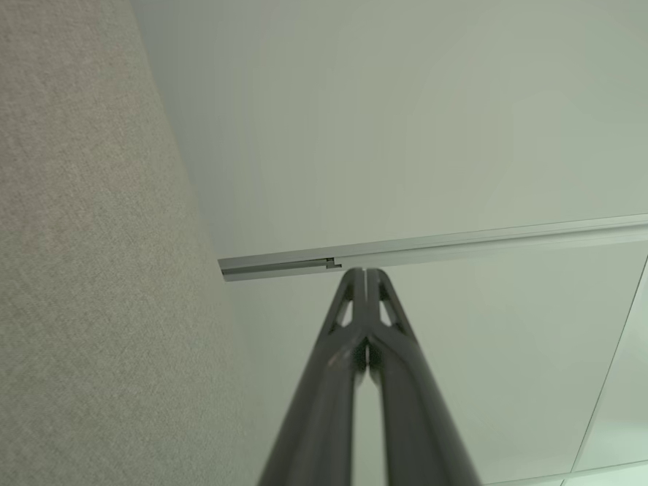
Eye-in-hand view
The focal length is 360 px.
Q: Nearer to camera: the point at (605, 245), or the point at (637, 351)?
A: the point at (605, 245)
Q: is the point at (75, 44) more distant from the lens than the point at (260, 443)
Return a boolean.
A: false
Q: Distance from camera to the point at (597, 294) minus distance to the point at (456, 88): what is it?
A: ~200 mm
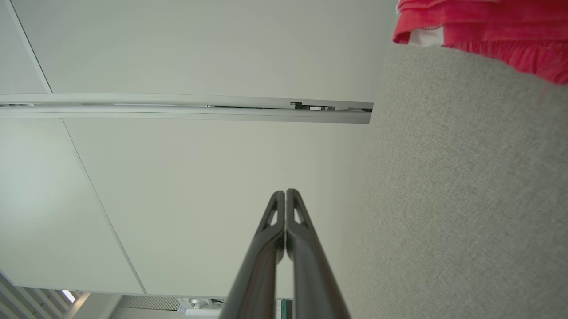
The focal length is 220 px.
Q: Nearer to camera: the point at (368, 184), or the point at (256, 148)?
A: the point at (368, 184)
Q: is the point at (396, 284) more distant from the lens than the point at (482, 262)
Return a boolean.
A: true
Q: Distance from camera to the point at (302, 69) minus distance to the point at (380, 252): what is it?
A: ~276 mm
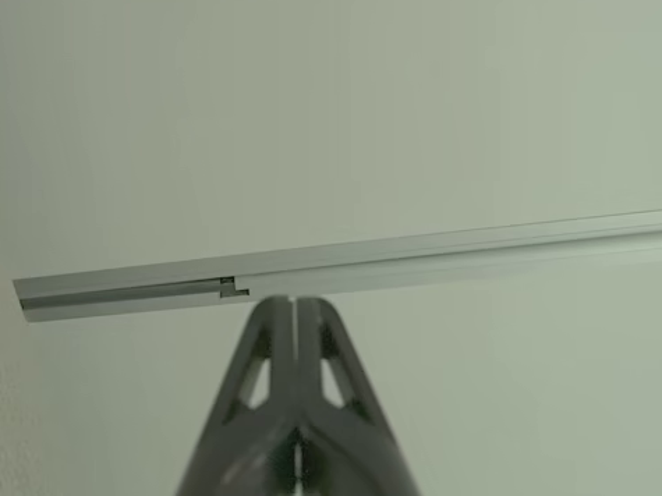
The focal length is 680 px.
Q: Nearer to camera: the point at (482, 471), or the point at (213, 333)?
A: the point at (213, 333)
Q: is the point at (537, 75) more distant from the lens than the point at (158, 449)
Return a boolean.
A: false
